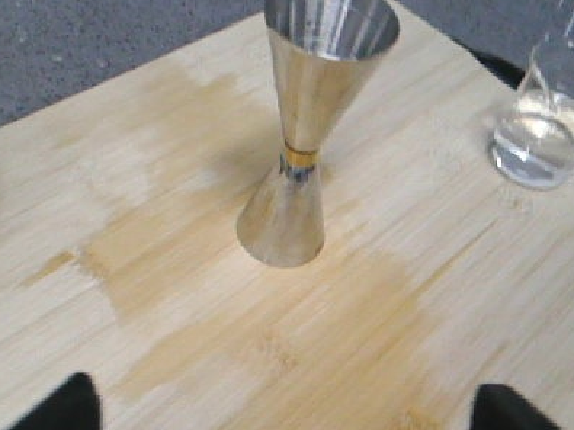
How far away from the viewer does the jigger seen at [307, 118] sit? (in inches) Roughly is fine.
Approximately 10 inches
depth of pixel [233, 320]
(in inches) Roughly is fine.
Approximately 12 inches
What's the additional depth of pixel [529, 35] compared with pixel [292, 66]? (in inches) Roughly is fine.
Approximately 11 inches
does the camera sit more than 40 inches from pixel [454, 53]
No
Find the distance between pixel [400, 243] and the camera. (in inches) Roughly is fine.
Approximately 13 inches
